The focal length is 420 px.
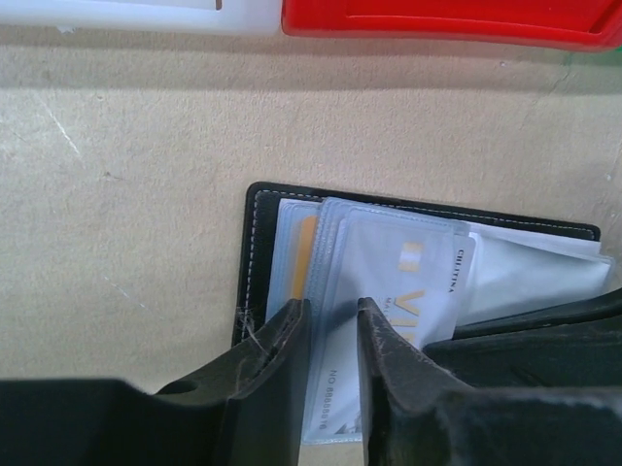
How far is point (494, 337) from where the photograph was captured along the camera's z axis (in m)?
0.152

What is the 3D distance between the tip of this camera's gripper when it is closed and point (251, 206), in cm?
4.6

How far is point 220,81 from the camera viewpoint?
0.465 ft

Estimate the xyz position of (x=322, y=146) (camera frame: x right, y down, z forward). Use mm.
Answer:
(5, -32, 153)

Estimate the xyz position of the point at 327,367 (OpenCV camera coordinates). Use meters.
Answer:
(0.006, 0.050, 0.155)

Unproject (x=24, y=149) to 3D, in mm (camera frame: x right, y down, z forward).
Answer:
(-86, -25, 135)

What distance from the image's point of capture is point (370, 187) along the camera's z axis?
0.161 metres

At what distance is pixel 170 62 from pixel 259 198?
0.051m

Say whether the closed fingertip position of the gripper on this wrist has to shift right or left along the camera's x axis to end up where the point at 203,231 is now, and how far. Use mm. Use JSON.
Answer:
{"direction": "left", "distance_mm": 45}

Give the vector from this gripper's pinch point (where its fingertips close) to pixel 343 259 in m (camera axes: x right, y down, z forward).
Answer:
(0.004, -0.017, 0.003)

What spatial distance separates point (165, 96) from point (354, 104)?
64mm

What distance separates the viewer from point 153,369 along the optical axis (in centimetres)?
15.7

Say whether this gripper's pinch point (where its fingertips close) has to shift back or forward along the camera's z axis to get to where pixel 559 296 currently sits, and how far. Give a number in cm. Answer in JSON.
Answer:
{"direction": "forward", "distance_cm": 3.0}

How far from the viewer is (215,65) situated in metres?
0.141

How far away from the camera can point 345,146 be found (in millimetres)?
155

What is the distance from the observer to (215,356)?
0.161m

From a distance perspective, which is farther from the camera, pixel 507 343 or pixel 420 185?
pixel 420 185

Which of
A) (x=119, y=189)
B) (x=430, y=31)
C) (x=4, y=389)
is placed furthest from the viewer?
(x=119, y=189)

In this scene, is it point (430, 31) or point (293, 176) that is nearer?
point (430, 31)

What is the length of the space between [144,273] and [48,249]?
2.9 centimetres

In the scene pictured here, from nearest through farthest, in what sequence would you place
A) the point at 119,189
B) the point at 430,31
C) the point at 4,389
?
1. the point at 4,389
2. the point at 430,31
3. the point at 119,189

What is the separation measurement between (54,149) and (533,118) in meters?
0.178

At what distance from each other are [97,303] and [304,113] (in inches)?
3.79

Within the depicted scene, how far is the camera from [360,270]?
0.499ft

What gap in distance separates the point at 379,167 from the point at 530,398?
135 mm

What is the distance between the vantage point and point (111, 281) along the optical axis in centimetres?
14.8
